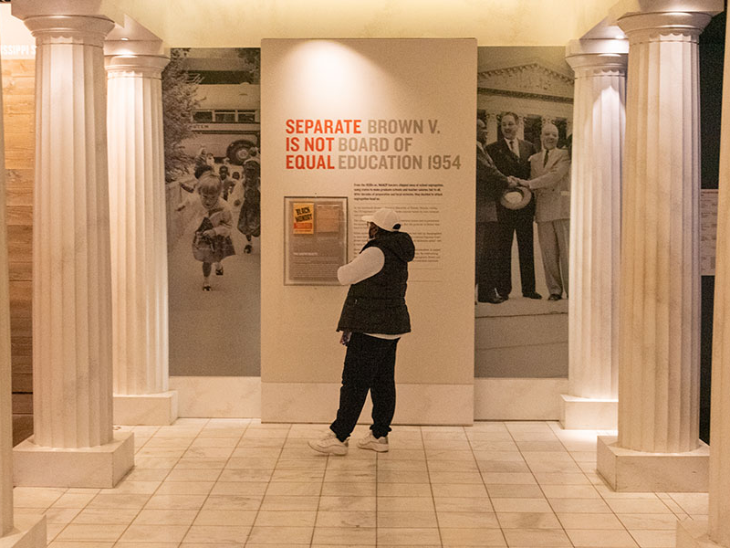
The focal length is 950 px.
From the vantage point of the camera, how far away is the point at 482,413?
29.0 feet

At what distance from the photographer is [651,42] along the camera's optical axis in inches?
249

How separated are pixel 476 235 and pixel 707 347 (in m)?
2.40

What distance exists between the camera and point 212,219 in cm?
877

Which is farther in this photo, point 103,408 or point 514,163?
point 514,163

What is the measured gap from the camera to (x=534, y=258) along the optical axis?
8750 mm

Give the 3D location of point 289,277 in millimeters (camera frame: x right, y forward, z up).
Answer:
(-678, 8531, -29)

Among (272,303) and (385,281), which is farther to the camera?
(272,303)

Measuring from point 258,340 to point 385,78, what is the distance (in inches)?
106

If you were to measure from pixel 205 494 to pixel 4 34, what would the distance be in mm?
4995

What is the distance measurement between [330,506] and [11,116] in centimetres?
510

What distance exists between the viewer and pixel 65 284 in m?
6.45

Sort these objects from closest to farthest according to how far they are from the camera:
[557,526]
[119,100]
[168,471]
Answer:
1. [557,526]
2. [168,471]
3. [119,100]

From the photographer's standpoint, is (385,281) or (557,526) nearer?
(557,526)

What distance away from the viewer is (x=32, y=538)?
4.50m

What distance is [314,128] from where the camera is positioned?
8508 mm

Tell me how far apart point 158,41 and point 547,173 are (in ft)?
12.1

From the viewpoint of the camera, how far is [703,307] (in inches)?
353

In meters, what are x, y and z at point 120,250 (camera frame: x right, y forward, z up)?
(-2.18, 8.45, 0.21)

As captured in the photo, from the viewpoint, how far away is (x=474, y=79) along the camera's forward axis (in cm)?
841

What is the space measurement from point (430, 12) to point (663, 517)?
5181 mm

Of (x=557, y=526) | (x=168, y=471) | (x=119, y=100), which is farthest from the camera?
(x=119, y=100)

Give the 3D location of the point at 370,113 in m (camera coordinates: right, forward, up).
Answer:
(0.04, 8.50, 1.44)
